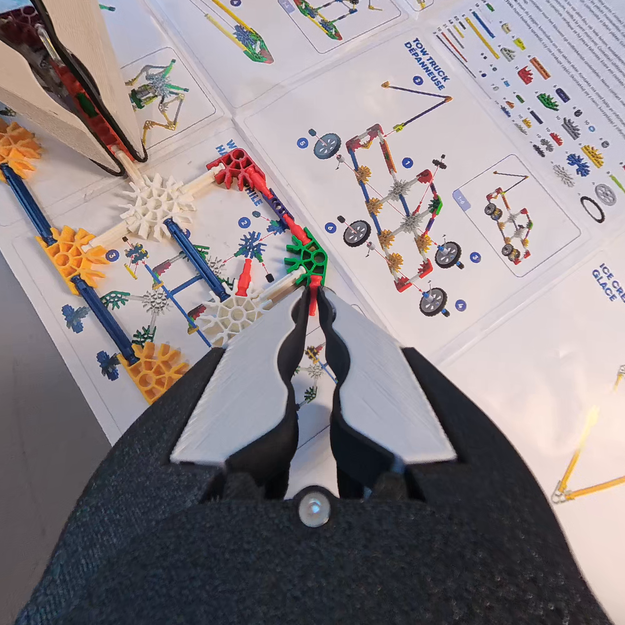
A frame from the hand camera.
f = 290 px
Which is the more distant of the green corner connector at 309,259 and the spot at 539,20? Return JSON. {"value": "spot at 539,20"}
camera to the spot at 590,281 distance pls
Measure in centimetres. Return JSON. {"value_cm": 17.0}
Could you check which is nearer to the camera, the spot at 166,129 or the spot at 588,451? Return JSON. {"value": "spot at 588,451"}
